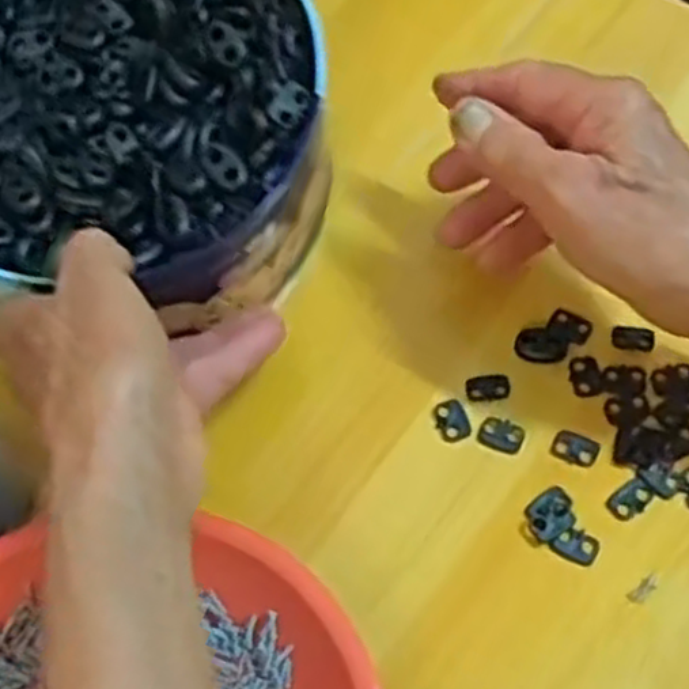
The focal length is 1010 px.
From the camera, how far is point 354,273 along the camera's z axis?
1.507 feet

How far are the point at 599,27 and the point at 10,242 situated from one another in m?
0.301

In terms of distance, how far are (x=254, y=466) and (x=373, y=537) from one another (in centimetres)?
6.2

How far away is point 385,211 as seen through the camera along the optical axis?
47.1 cm

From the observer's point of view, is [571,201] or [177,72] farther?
[177,72]

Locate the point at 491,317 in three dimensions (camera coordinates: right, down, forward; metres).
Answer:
(0.065, -0.011, 0.445)

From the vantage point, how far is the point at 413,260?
0.462 m

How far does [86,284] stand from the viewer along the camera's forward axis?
344mm

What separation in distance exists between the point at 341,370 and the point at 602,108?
0.154 meters

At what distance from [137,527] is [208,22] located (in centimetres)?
24.3

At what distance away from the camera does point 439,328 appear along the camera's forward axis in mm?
445

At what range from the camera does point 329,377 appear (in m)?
0.442

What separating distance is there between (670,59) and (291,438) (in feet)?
0.864

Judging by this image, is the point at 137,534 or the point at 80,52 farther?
the point at 80,52

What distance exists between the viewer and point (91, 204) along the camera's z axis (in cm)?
41.2

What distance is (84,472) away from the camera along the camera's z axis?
0.302 metres

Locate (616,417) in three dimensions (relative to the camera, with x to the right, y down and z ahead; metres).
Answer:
(0.113, 0.031, 0.414)

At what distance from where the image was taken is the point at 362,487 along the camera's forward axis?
1.360 feet

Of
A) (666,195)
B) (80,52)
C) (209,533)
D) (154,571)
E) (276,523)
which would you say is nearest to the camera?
(154,571)

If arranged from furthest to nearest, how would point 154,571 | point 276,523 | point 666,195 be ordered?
point 276,523 > point 666,195 > point 154,571

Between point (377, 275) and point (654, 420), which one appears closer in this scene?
point (654, 420)

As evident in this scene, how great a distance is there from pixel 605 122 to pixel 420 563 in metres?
0.178

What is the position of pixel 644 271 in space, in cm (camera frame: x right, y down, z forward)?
(10.2, -2.5, 34.5)
